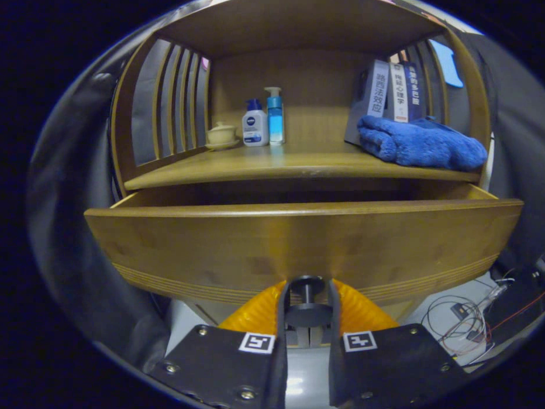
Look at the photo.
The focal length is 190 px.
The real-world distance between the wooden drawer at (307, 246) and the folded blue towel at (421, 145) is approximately nineteen centimetres.
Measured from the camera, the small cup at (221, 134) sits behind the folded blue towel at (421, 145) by twenty-seven centimetres.
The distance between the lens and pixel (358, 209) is eleven centimetres.
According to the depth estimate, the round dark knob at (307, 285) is thirteen centimetres from the camera.
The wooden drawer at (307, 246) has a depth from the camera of twelve centimetres.
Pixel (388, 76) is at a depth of twenty-six centimetres.
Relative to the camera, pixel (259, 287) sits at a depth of fifteen centimetres.
